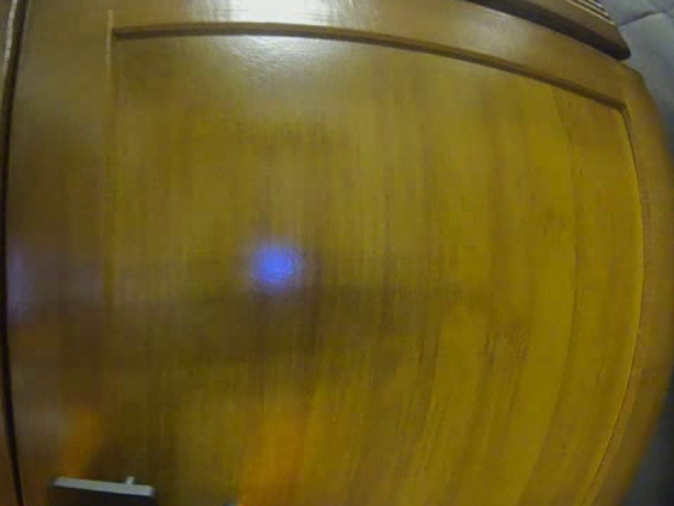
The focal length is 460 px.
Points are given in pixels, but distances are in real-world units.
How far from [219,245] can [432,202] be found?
0.071 metres

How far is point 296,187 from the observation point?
0.135 m

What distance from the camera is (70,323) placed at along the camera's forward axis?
0.381 feet

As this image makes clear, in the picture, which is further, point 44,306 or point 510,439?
point 510,439

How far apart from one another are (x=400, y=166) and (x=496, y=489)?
0.479ft

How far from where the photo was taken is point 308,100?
13.7cm

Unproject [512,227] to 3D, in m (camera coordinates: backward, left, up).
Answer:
(-0.157, -0.065, 0.012)

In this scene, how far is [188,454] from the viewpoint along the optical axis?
12.6 cm

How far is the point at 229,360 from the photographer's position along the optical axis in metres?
0.129

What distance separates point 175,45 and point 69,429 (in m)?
0.148

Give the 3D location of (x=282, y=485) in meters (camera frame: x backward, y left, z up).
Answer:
(-0.135, 0.013, -0.088)

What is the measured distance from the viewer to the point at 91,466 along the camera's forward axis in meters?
0.117

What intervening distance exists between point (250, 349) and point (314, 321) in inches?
0.86

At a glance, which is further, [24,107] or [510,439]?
[510,439]

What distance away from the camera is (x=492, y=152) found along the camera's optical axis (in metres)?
0.155

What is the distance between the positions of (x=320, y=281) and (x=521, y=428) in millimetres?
109

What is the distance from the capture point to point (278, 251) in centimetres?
13.4

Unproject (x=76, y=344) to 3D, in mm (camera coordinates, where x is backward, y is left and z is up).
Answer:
(-117, 78, -31)

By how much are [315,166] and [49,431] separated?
0.130m

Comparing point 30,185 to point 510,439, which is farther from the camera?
point 510,439

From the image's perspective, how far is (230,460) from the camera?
13.0 cm
